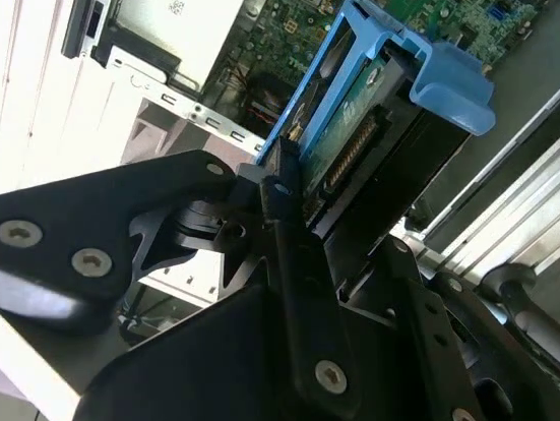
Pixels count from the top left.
**Question:** Is the camera closer to the point at column 252, row 264 than to the point at column 168, row 369?
A) Yes
B) No
**Answer:** B) No

**Question:** How far off is the point at column 513, row 100 from whoever took this picture?
A) 173 mm
B) 348 mm
**Answer:** B) 348 mm

**Question:** distance camera the point at column 69, row 176
A) 1123 mm
B) 566 mm
C) 402 mm
D) 797 mm
**Answer:** B) 566 mm

**Question:** Check if the point at column 428, row 142 is closer to camera than the point at column 324, row 334.
A) Yes
B) No
**Answer:** B) No

**Question:** distance from camera to the point at column 388, row 89?
A) 103 mm
B) 53 mm
**Answer:** A) 103 mm

**Question:** Report the point-to-point distance between the point at column 428, row 142 and the point at column 69, row 176.
A) 1812 mm
B) 1015 mm
C) 319 mm
D) 569 mm
**Answer:** D) 569 mm

**Question:** Distance from the point at column 252, row 264 to the point at column 168, row 369?
A) 14 mm
B) 69 mm
C) 24 mm
D) 40 mm
**Answer:** D) 40 mm

**Question:** Taking depth into account, what's the distance between the point at column 388, row 89 and the point at column 324, row 334?
A) 65 mm
B) 31 mm
C) 94 mm
D) 45 mm
**Answer:** A) 65 mm

